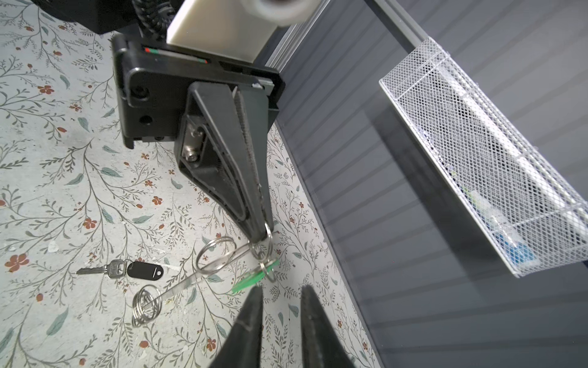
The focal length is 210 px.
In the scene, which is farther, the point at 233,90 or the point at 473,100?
the point at 473,100

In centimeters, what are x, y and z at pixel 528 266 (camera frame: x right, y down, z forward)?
(35.6, 11.9, 30.0)

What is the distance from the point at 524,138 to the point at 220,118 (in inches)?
19.72

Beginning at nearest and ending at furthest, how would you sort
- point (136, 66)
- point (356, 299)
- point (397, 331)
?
point (136, 66)
point (397, 331)
point (356, 299)

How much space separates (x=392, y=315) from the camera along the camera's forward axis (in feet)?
1.751

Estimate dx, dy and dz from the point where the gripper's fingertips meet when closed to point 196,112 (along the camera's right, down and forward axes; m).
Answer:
(-0.046, -0.085, 0.019)

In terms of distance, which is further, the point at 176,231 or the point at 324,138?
the point at 324,138

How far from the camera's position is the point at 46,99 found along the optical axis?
35.0 cm

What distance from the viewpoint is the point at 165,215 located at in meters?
0.376

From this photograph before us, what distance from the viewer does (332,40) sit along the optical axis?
67.3 centimetres

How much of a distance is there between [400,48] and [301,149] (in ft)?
1.288

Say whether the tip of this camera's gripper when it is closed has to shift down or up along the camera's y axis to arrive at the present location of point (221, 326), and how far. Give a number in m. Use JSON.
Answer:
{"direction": "down", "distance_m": 0.179}

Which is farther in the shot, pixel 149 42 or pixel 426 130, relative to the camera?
pixel 426 130

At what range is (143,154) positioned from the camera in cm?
40.8

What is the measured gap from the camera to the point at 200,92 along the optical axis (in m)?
0.104

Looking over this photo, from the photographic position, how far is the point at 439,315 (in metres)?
0.465

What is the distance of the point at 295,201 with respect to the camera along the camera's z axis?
2.072 ft

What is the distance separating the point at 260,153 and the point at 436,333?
610mm

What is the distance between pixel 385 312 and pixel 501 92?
533mm

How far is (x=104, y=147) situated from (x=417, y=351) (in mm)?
788

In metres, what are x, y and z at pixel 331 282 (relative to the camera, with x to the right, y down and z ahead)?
(0.131, 0.261, 0.555)

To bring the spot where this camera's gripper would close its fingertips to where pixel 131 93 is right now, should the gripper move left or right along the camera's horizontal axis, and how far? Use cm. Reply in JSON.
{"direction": "left", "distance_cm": 7.1}

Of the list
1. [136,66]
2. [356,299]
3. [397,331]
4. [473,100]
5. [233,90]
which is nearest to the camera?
[136,66]

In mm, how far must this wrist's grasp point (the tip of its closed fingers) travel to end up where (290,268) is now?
424

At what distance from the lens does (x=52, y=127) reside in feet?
1.101

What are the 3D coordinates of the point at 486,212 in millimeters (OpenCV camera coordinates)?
(338, 51, 342)
